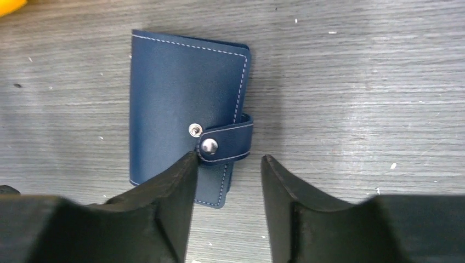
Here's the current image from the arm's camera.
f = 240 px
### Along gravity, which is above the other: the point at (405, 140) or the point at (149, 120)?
the point at (149, 120)

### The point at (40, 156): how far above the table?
approximately 0.0 centimetres

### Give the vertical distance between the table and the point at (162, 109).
approximately 2.4 centimetres

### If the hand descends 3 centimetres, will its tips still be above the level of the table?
no

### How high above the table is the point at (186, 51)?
approximately 2.3 centimetres

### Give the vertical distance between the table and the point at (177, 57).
approximately 2.3 centimetres

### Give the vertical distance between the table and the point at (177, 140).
approximately 2.5 centimetres

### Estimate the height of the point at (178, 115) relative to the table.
approximately 2.5 centimetres

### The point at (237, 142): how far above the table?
approximately 2.7 centimetres

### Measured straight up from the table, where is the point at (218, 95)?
approximately 2.3 centimetres

